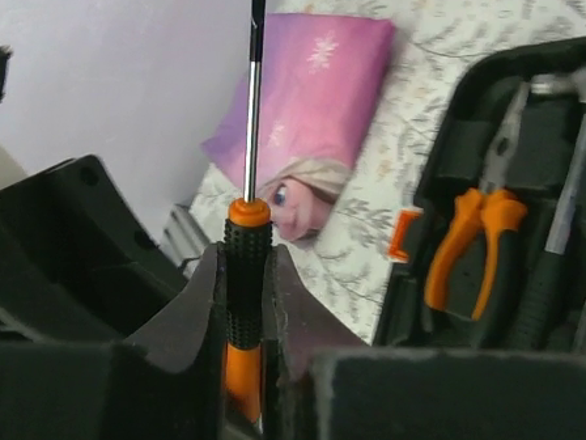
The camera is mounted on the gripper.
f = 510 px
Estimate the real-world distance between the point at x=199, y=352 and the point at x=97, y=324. 0.101 m
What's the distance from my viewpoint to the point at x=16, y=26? 0.593 m
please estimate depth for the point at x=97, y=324 0.160 m
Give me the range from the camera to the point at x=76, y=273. 0.188 m
